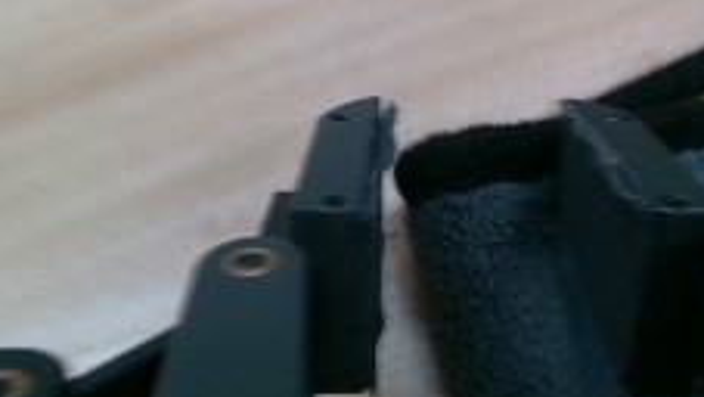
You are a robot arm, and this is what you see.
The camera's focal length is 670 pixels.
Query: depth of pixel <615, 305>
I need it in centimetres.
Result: Around 8.0 cm
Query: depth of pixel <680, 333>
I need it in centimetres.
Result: Around 7.4 cm
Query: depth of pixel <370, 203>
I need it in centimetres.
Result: Around 8.0 cm
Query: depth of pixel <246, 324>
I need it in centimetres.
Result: Around 6.4 cm
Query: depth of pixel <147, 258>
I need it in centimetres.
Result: Around 12.7 cm
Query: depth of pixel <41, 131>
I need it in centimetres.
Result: Around 13.8 cm
